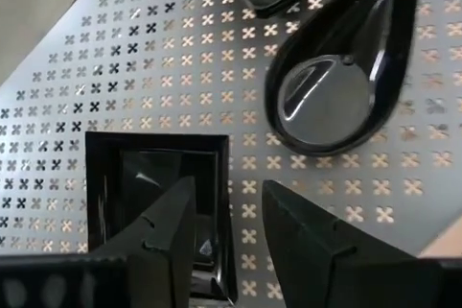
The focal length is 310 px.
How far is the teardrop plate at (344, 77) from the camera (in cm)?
15.1
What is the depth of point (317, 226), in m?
0.071
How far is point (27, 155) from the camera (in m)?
0.217
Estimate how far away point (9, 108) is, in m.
0.232
